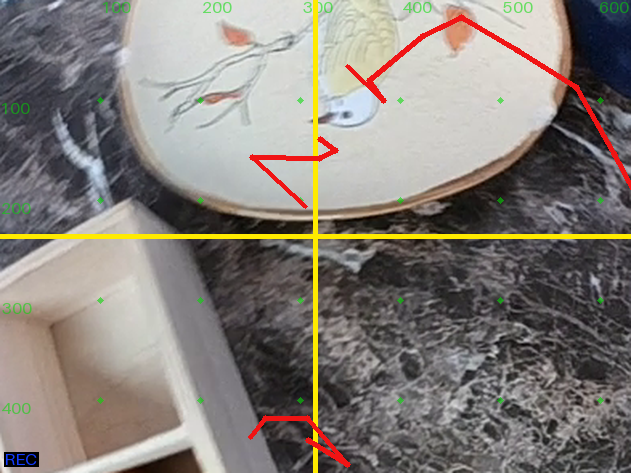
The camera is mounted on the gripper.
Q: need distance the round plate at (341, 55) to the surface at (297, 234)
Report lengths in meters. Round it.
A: ~0.08m.
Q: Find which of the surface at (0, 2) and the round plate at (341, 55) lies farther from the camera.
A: The surface at (0, 2).
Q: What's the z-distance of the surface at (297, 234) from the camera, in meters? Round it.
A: ~0.22m.
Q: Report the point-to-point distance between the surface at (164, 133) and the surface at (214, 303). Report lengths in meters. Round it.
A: ~0.07m.
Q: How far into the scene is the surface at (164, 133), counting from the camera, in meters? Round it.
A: ~0.22m.
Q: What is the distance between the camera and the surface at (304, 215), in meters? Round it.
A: ~0.19m.
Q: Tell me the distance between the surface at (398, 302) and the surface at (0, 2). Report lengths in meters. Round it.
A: ~0.32m.
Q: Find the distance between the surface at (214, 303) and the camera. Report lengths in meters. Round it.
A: ~0.22m.
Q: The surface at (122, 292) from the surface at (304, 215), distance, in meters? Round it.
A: ~0.09m.
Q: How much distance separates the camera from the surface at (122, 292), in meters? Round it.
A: ~0.23m.
